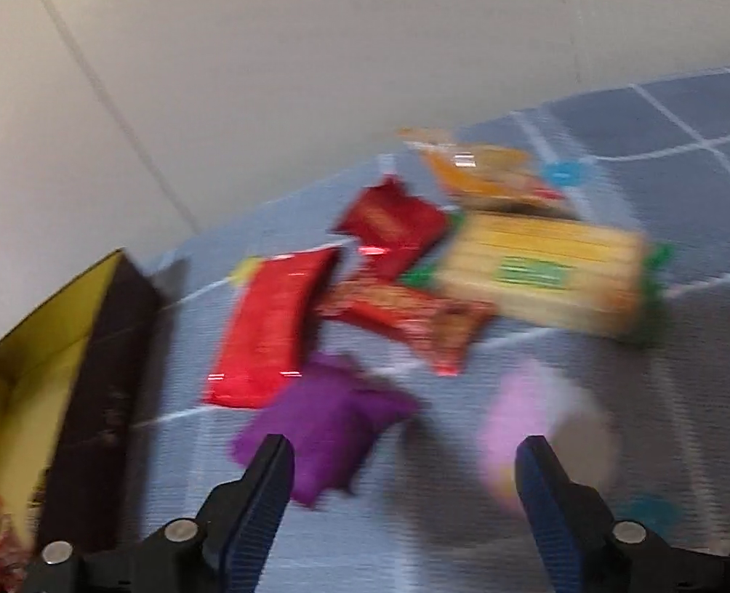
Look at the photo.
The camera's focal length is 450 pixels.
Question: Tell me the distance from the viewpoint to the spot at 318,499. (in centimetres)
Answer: about 14.9 centimetres

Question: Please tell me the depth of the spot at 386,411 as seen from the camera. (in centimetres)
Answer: about 16.4 centimetres

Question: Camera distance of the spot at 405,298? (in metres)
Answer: about 0.197 metres

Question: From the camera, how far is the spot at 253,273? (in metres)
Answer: about 0.279 metres

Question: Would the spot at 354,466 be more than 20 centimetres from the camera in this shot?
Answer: no

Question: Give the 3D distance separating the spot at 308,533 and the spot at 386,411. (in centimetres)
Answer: about 5.7 centimetres

